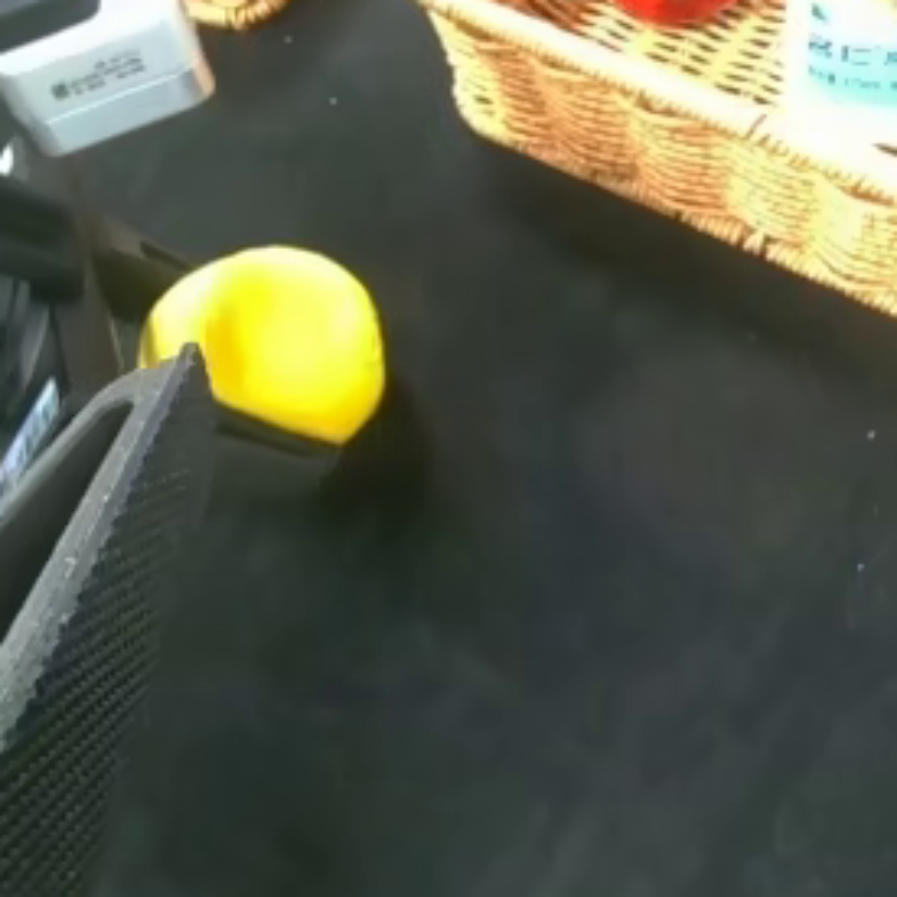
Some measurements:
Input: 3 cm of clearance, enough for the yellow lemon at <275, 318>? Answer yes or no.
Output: No
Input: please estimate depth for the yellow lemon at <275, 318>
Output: Roughly 29.8 cm
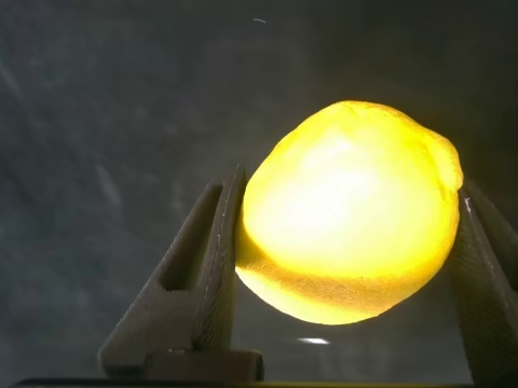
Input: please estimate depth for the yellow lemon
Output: Roughly 9.6 cm
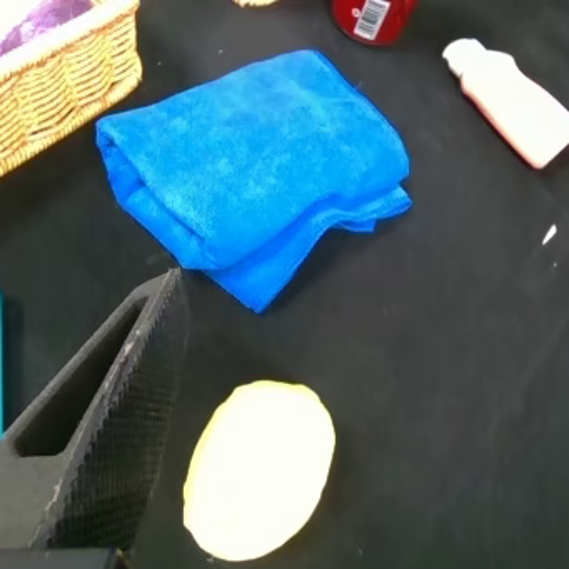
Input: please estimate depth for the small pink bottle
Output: Roughly 39.2 cm
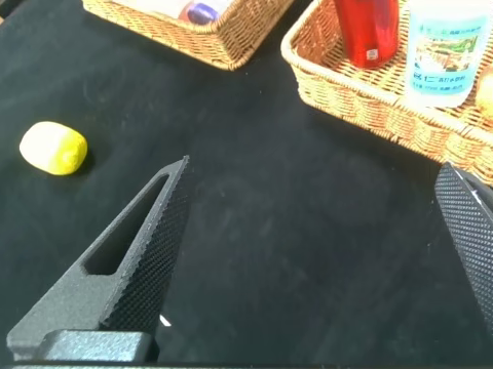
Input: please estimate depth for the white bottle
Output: Roughly 22.6 cm
